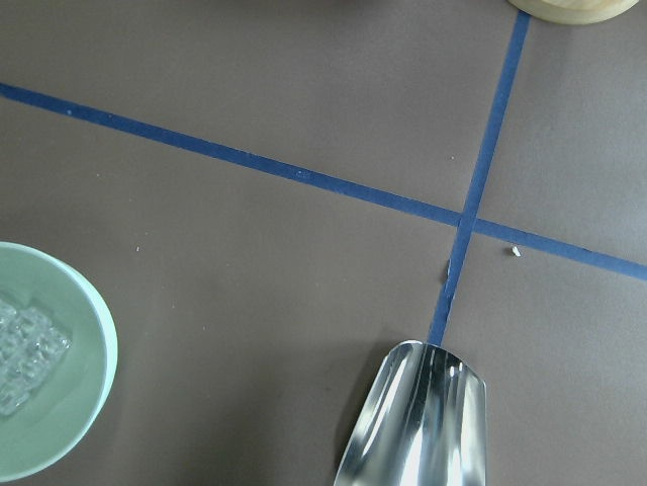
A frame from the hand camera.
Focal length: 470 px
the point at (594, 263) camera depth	33.3cm
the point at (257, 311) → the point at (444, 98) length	20.0cm
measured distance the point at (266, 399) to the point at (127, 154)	19.5cm
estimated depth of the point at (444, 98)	33.4cm
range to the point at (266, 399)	32.1cm
